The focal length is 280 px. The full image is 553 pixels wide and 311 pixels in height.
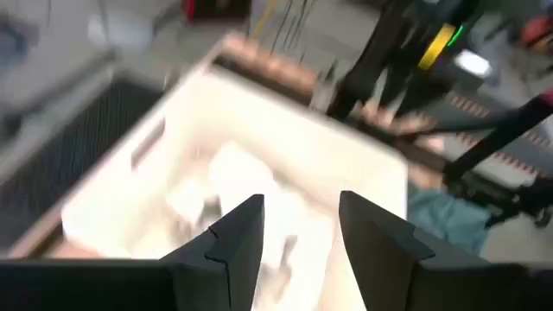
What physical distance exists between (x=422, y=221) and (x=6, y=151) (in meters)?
1.620

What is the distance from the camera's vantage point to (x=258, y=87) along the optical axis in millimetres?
768

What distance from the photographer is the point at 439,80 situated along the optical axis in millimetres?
368

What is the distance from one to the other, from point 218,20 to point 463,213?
2.125 meters

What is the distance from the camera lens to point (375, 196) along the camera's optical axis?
44.5cm

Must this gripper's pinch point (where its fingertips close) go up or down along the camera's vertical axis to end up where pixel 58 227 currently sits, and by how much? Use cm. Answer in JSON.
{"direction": "down", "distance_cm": 9.0}

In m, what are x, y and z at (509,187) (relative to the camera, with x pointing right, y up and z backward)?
(0.691, -0.086, -0.829)

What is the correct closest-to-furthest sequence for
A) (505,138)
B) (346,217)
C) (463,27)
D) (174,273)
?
(174,273), (346,217), (463,27), (505,138)

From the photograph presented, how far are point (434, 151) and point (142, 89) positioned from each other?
932 millimetres

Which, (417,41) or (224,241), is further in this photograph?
(417,41)

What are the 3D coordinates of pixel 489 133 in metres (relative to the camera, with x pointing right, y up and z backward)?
(0.509, 0.060, -0.668)

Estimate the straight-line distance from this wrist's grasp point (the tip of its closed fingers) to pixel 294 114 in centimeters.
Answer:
36.0

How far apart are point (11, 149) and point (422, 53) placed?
1.613 metres

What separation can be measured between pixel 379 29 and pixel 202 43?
1.680 metres

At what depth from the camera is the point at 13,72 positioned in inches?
56.44

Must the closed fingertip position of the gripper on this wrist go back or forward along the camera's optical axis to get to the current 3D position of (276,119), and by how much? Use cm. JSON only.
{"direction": "forward", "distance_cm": 36.3}

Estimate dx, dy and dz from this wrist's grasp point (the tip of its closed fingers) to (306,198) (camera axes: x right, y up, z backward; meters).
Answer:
(0.043, -0.059, -0.437)

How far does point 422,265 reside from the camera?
5.7cm

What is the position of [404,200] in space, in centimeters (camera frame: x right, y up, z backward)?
(18.2, -6.1, -40.3)

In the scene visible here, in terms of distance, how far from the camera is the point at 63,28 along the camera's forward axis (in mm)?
1704

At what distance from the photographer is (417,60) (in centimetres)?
40.0

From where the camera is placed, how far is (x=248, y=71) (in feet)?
2.599

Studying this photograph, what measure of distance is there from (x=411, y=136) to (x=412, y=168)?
0.317ft

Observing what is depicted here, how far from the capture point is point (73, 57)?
1604mm

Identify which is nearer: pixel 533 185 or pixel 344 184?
pixel 344 184

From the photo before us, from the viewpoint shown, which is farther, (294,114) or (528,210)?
(528,210)

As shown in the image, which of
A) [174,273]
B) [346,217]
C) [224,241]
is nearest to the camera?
[174,273]
